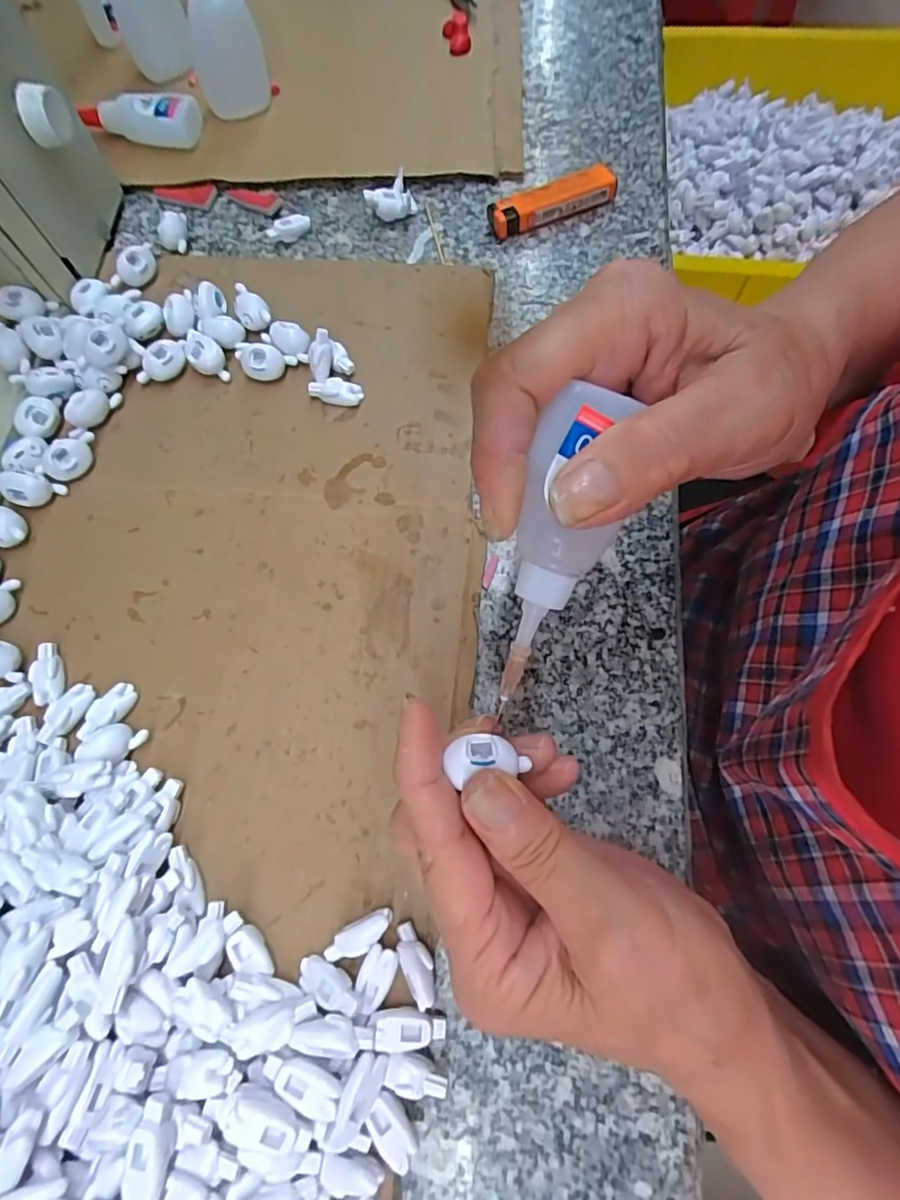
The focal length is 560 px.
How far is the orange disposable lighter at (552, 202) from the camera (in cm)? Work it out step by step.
Edge pixels: (489, 224), (617, 178)
True size ≈ 8.5 cm
Size in the image = √((617 - 489)² + (224 - 178)²) = 136 px
Depth = focal length × true size / size in the image = 560 × 8.5 / 136 = 35.0 cm
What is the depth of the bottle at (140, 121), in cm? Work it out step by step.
Edge pixels: (78, 114), (203, 123)
True size ≈ 8.4 cm
Size in the image = √((203 - 78)² + (123 - 114)²) = 125 px
Depth = focal length × true size / size in the image = 560 × 8.4 / 125 = 37.6 cm
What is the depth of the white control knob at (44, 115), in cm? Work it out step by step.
Edge pixels: (30, 81), (58, 149)
True size ≈ 3.8 cm
Size in the image = √((58 - 30)² + (149 - 81)²) = 74 px
Depth = focal length × true size / size in the image = 560 × 3.8 / 74 = 28.8 cm
